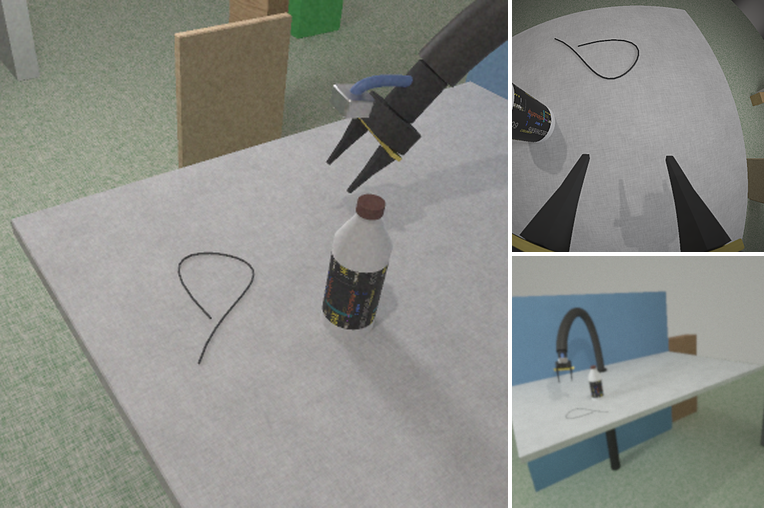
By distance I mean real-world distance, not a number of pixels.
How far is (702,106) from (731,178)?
165 millimetres

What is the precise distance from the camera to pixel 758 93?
4.364 feet

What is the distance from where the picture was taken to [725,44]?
163.6 cm

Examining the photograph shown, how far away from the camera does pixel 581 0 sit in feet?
4.598

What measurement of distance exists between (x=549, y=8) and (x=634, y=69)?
2.554 meters

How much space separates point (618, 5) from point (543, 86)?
83.80 inches

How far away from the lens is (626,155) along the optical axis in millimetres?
205

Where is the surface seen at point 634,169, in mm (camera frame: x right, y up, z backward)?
(-5, -66, -204)

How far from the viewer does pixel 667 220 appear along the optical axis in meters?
0.196

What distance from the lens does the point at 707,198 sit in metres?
0.214

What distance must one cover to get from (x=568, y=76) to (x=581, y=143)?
0.124 m

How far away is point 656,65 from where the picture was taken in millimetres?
242

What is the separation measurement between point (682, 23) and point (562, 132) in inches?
15.36

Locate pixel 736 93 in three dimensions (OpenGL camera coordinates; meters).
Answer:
(1.303, 0.432, -1.455)

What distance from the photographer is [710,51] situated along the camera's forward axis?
27.9 cm

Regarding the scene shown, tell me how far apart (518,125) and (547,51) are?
0.203 meters

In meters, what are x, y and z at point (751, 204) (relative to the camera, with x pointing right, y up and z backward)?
(1.653, -1.066, -1.246)

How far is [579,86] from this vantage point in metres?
0.212
